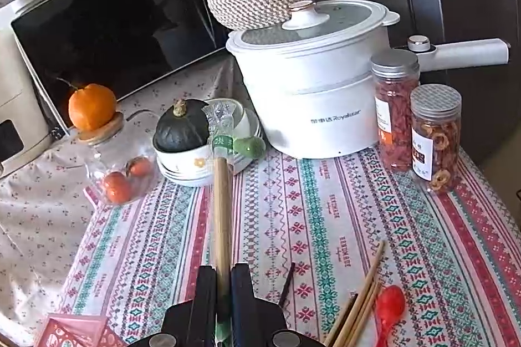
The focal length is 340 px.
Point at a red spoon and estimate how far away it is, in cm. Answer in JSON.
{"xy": [390, 302], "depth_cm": 27.0}
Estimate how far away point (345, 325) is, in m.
0.274
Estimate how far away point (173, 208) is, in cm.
49.5
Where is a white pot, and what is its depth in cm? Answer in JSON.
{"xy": [326, 54], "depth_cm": 35.0}
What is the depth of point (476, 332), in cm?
21.5
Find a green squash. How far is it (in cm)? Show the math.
Position in the image: (181, 129)
Endpoints: (181, 98), (181, 151)
Apparent span = 151 - 98 = 53 px
Actual span ≈ 7.6 cm
Depth = focal length * actual span / apparent span = 340 * 7.6 / 53 = 48.8 cm
